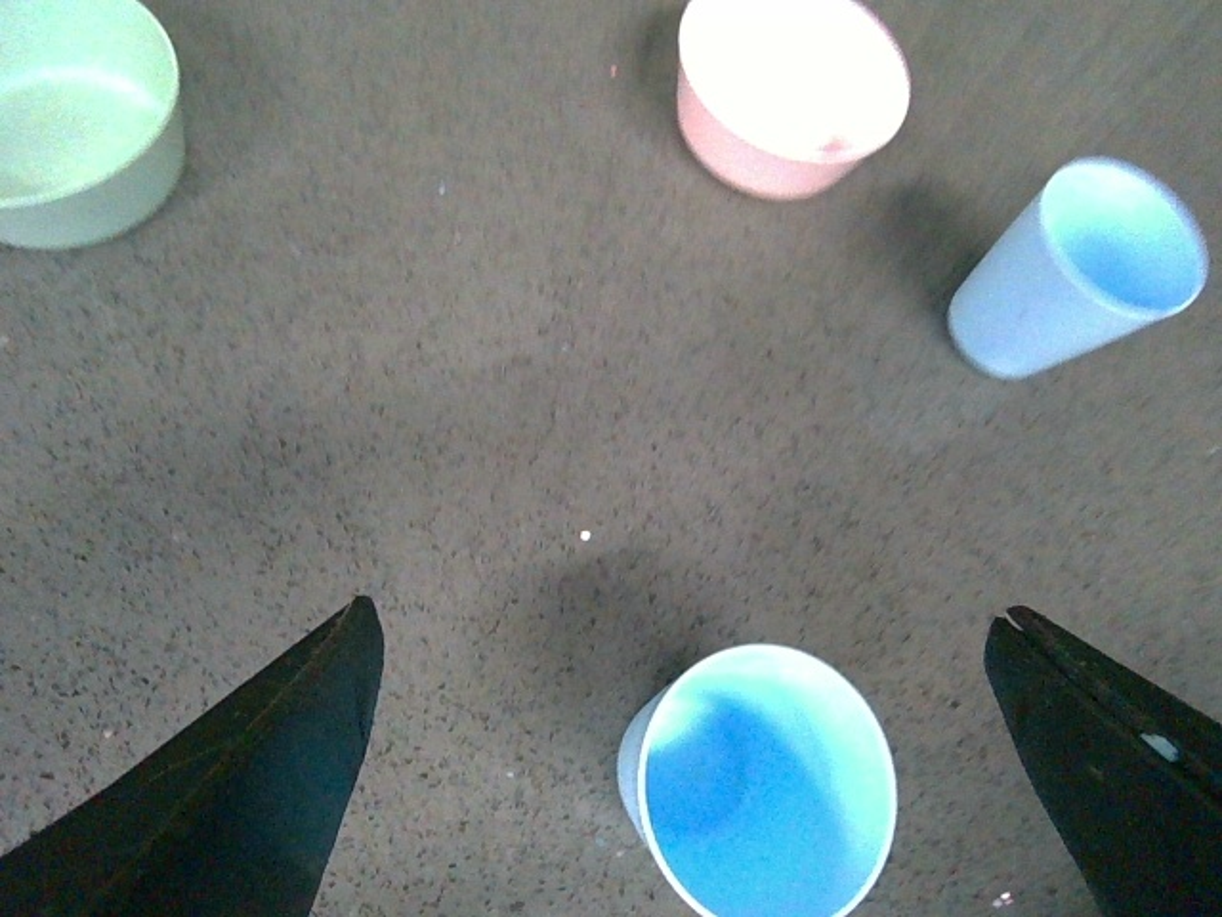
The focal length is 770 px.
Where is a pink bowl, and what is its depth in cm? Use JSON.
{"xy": [795, 86], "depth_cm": 41.5}
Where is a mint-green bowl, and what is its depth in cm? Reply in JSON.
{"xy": [90, 119], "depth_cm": 33.2}
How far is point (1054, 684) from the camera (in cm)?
8.7
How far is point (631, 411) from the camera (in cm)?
33.8
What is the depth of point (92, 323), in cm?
30.5
